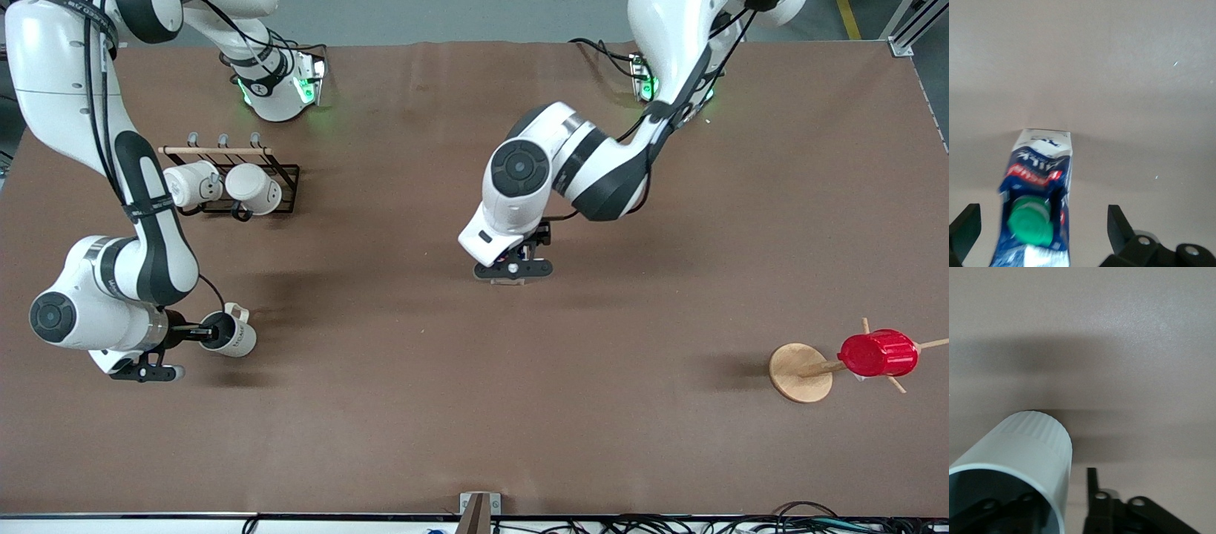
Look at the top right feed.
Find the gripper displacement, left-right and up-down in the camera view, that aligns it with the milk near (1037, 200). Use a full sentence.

To center the milk near (1037, 200) on the tool axis, the gripper moves 5 mm to the left and 13 mm up.

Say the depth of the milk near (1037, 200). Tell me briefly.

The milk near (1037, 200) sits 164 mm from the camera.

